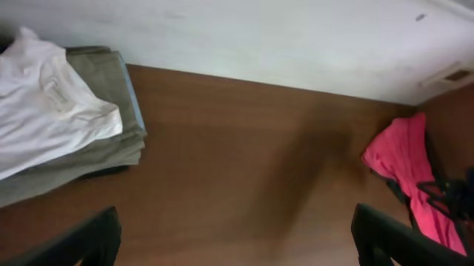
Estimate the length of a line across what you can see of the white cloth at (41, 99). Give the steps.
Actual size ≈ 20.6 cm
Endpoints: (17, 35), (63, 154)
Apparent size = √((63 - 17)² + (154 - 35)²) = 128 px
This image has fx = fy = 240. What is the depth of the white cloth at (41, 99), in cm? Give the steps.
Depth = focal length × actual size / apparent size = 240 × 20.6 / 128 = 38.6 cm
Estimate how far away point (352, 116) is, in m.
0.840
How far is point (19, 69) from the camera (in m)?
0.392
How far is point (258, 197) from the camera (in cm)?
57.8
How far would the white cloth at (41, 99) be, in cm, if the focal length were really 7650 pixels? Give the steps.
Depth = focal length × actual size / apparent size = 7650 × 20.6 / 128 = 1231.2 cm
